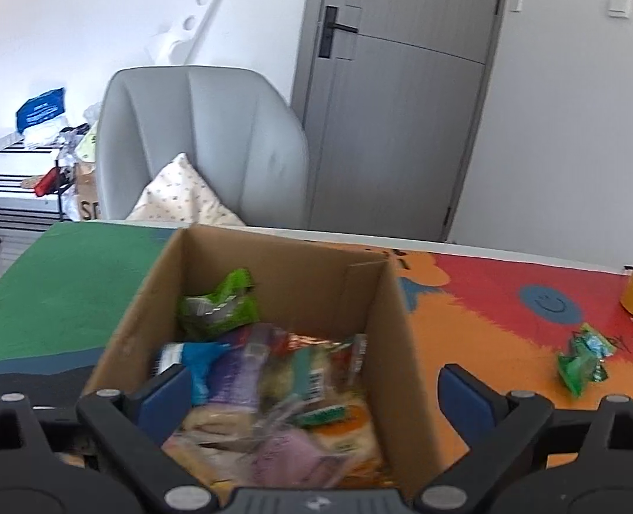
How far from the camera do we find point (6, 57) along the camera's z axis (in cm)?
154.4

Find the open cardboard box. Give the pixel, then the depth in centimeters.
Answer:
(398, 342), 24.8 centimeters

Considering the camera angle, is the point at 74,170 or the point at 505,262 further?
the point at 74,170

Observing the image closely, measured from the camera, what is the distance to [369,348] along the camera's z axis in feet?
1.03

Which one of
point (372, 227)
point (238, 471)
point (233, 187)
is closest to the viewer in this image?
point (238, 471)

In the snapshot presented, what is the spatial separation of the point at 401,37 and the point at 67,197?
5.371 feet

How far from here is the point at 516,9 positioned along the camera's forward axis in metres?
1.52

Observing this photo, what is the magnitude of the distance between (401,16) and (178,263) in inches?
69.64

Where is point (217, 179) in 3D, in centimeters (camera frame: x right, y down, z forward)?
(-21.7, -17.0, 93.3)

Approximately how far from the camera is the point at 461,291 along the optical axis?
493 millimetres

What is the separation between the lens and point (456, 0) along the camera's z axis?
1.62m

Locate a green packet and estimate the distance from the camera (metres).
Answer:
[220,304], 0.302 metres

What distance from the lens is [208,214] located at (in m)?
0.89

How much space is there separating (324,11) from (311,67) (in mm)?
254

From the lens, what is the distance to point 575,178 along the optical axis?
1.19 metres

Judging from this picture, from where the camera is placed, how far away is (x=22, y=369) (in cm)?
27.9

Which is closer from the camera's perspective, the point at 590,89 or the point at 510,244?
the point at 590,89

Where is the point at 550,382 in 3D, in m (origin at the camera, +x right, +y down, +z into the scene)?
(0.222, 0.118, 0.362)

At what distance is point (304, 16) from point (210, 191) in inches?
45.36
